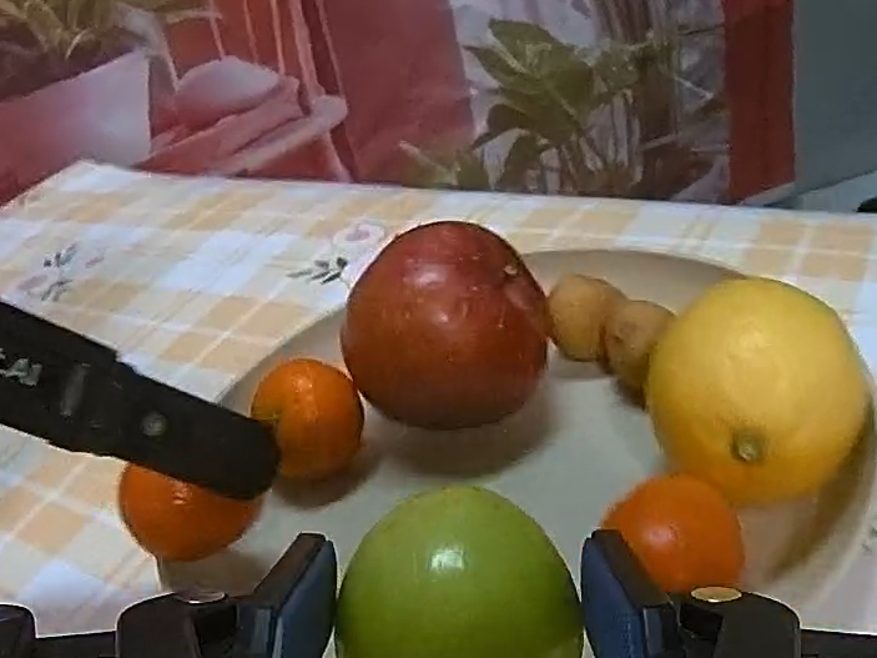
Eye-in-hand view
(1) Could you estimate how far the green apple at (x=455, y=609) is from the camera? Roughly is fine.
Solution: 131 millimetres
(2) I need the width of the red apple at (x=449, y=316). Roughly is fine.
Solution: 60 millimetres
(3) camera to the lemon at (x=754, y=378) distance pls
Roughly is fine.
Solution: 205 millimetres
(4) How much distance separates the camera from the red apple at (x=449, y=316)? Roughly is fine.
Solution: 257 millimetres
